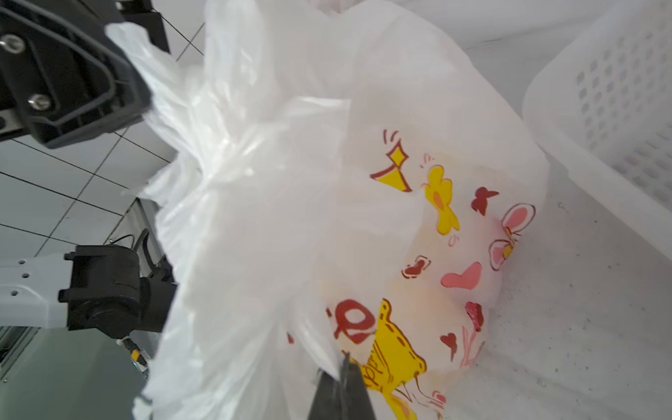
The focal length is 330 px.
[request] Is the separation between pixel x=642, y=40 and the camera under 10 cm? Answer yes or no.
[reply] No.
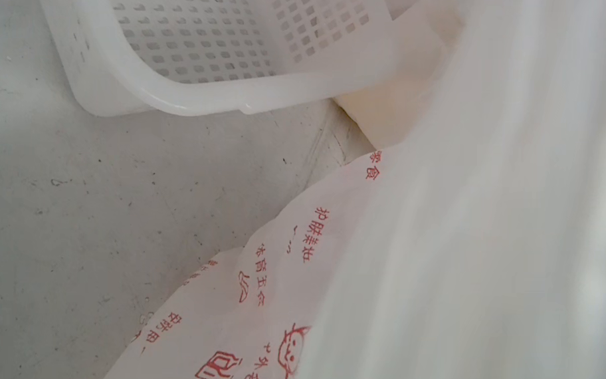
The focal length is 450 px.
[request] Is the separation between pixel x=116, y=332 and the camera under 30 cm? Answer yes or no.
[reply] Yes.
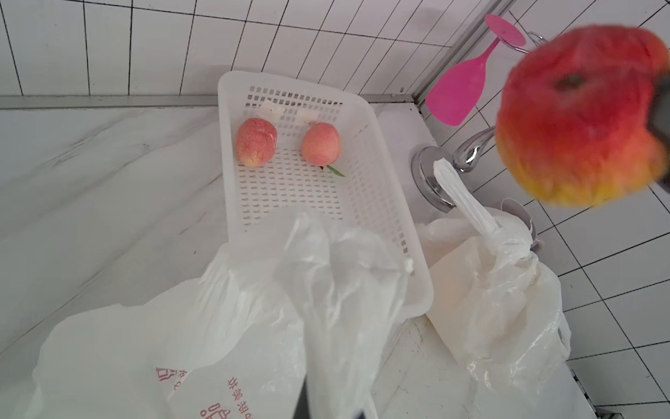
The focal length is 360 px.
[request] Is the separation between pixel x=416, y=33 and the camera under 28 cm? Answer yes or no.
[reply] No.
